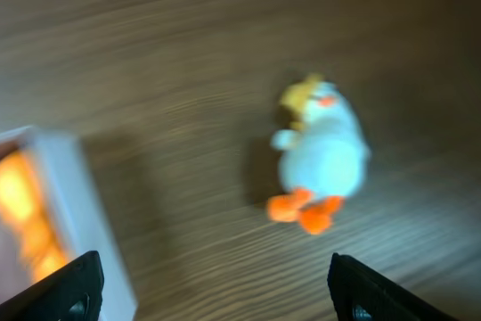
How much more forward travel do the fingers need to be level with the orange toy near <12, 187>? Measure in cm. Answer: 13.1
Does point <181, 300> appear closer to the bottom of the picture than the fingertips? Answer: yes
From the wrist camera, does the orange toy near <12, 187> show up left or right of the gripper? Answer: left
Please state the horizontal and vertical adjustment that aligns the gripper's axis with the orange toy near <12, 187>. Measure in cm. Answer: left 17.3; down 4.7
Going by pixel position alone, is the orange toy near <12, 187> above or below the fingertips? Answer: above
